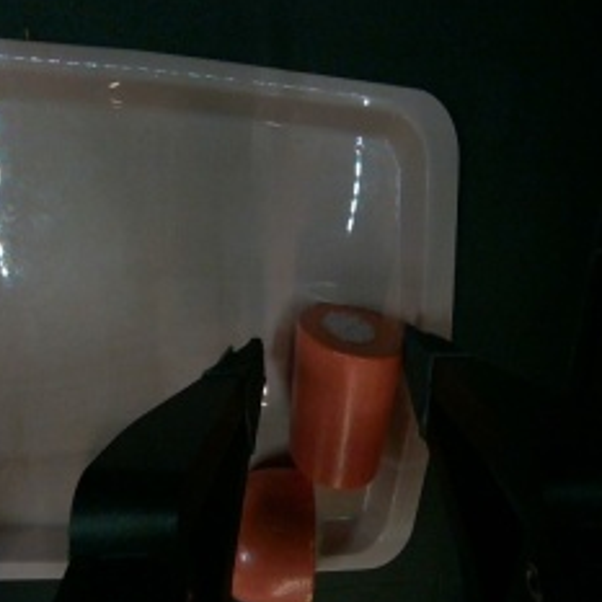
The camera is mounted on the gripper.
depth from camera for pixel (192,112)
(in inches) Digits only.
5.2

depth from camera for the orange sushi roll located at (350,394)
(in inches) Digits only.
5.2

depth from camera for pixel (396,497)
(in inches) Digits only.
6.4

depth from camera for pixel (572,272)
(in inches) Digits only.
6.0

depth from camera for pixel (355,409)
(in inches) Digits only.
5.2

depth from camera for pixel (91,192)
(in inches) Digits only.
5.4

